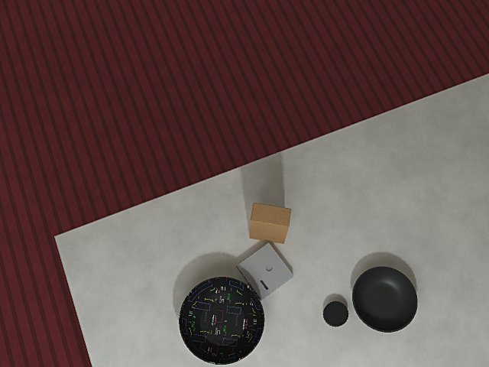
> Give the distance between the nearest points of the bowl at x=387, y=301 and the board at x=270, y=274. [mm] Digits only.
101
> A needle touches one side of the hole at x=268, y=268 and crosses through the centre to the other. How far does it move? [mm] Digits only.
11
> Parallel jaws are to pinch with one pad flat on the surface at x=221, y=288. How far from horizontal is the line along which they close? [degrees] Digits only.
41
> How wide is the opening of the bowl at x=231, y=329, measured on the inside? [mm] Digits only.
133
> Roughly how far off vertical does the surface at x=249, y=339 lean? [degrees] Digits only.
41
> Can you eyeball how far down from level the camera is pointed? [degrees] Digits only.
70
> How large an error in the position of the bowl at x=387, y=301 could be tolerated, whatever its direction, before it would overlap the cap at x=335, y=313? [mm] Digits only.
13
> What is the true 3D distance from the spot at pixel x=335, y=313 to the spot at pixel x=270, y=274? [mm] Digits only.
126
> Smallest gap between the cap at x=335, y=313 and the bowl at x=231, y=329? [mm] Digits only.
104
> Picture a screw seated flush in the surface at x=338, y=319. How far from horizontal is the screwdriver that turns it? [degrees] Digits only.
90
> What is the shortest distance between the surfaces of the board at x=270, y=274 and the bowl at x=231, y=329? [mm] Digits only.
16
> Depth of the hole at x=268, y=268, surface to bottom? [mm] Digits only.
3
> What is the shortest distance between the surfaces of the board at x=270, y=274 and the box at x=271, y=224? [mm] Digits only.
5
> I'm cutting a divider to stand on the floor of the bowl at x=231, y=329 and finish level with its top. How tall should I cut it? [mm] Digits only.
42
